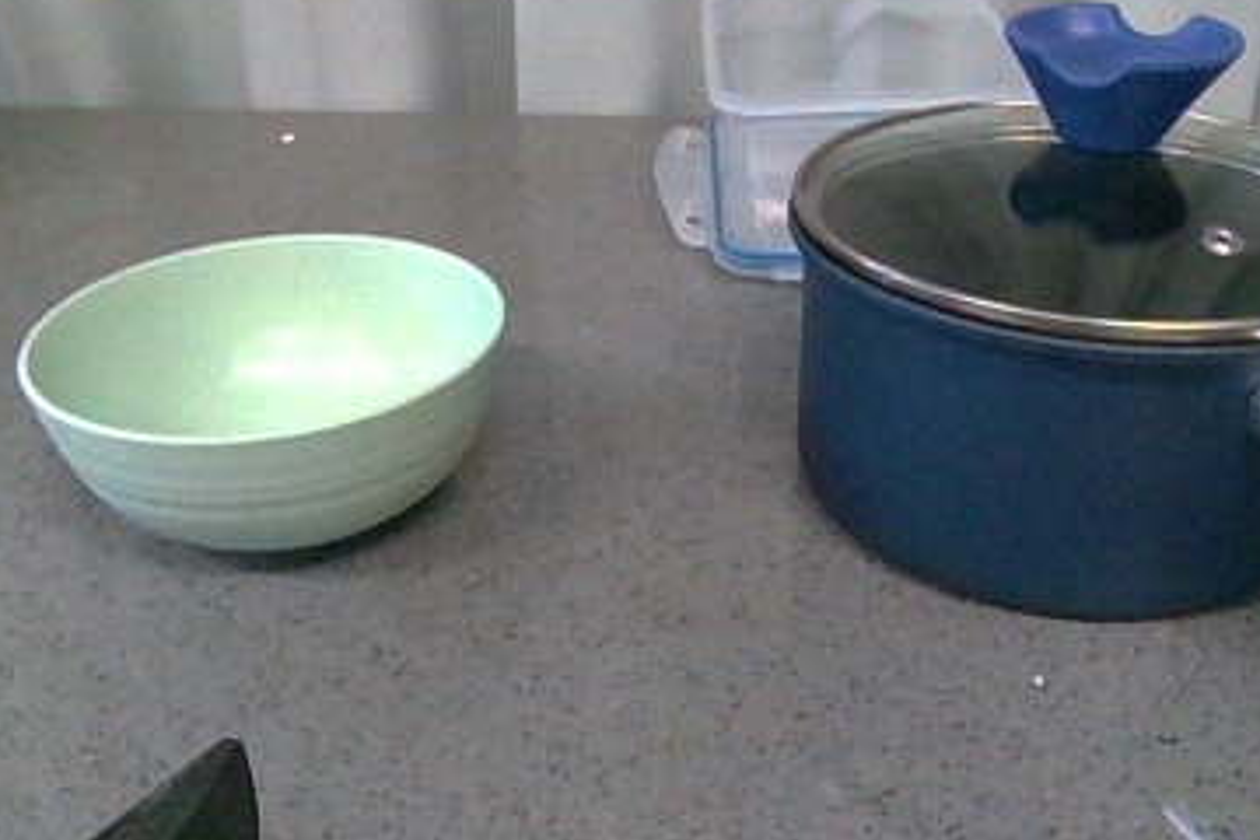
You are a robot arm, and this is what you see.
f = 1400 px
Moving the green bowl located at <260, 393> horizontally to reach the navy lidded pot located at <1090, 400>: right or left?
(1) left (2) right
(2) right
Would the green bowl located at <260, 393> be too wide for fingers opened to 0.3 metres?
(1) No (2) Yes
(1) No
